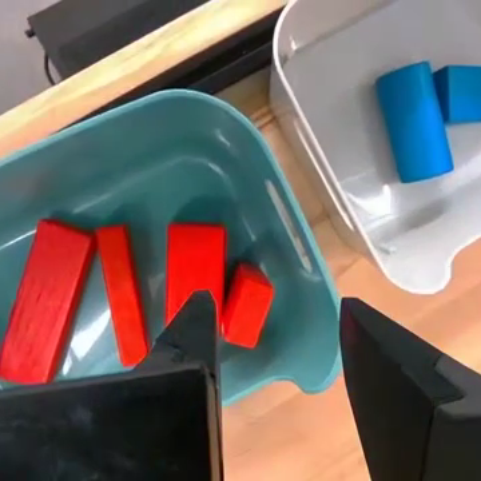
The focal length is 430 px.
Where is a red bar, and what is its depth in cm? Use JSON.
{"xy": [63, 245], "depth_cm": 22.8}
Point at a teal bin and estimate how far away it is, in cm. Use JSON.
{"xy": [167, 161], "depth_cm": 24.2}
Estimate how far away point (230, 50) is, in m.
0.225
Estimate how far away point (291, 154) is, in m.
0.255
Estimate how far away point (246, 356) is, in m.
0.249
